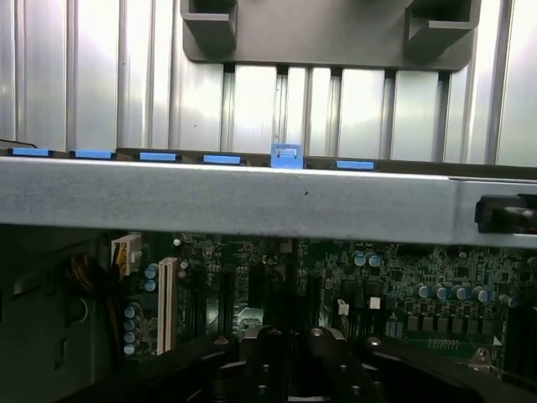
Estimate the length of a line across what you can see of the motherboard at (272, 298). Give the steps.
True size ≈ 27.4 cm
Edge pixels: (126, 296), (519, 303)
Size in the image = sqrt((519 - 126)^2 + (303 - 296)^2) = 393 px
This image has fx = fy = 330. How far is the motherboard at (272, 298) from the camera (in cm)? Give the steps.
Depth = focal length * true size / size in the image = 330 * 27.4 / 393 = 23.0 cm
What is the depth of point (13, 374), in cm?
14.8
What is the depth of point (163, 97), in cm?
24.8
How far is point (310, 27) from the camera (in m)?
0.24
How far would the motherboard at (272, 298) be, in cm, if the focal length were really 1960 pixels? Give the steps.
Depth = focal length * true size / size in the image = 1960 * 27.4 / 393 = 136.7 cm
